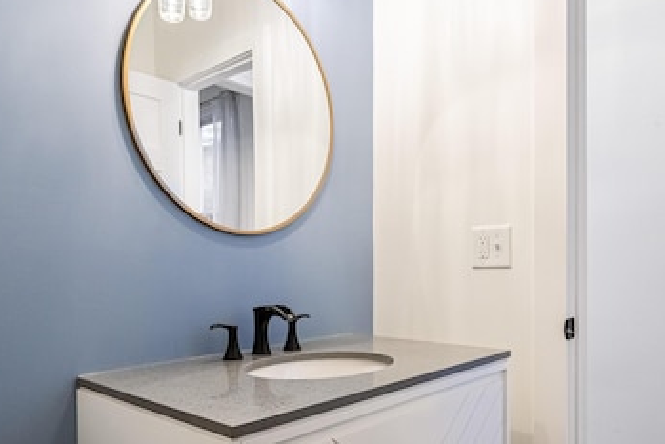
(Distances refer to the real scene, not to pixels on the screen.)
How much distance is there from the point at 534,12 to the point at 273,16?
0.69 m

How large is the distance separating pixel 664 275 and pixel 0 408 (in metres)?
2.40

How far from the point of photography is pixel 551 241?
1.36 metres

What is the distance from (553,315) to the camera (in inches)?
52.8

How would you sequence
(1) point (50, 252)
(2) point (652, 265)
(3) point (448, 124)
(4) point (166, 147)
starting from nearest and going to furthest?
(1) point (50, 252)
(4) point (166, 147)
(3) point (448, 124)
(2) point (652, 265)

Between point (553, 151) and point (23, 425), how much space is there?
4.42 ft

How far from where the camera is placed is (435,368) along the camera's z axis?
43.4 inches

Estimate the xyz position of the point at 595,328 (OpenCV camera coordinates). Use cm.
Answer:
(121, 50, 241)

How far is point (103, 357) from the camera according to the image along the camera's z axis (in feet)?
3.71

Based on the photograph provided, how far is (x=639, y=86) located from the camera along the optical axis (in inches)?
94.0

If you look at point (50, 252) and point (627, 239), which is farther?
point (627, 239)

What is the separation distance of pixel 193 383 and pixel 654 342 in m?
2.07

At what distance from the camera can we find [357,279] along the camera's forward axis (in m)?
1.69

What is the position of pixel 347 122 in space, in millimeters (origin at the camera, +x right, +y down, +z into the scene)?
(49, -303, 1716)

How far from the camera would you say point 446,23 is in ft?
5.37

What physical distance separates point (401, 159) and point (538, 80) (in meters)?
0.47

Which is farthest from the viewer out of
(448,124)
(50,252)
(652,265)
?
(652,265)

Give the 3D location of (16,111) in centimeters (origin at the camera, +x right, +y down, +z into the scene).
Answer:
(-61, -21, 107)

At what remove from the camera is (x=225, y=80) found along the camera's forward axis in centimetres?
141

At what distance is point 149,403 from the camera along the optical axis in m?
0.89

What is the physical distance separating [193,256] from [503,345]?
0.86m

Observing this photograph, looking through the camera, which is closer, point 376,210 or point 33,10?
point 33,10

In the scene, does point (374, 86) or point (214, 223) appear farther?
point (374, 86)
